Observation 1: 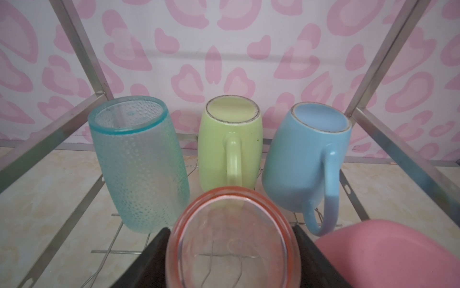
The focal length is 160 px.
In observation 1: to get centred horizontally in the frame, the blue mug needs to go left.
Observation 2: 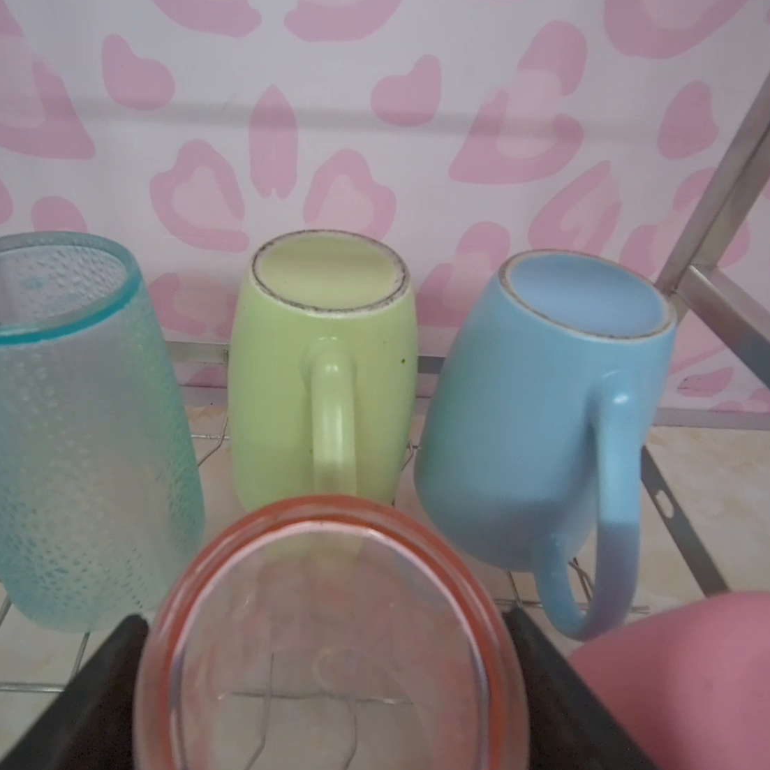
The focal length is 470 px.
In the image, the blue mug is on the right.
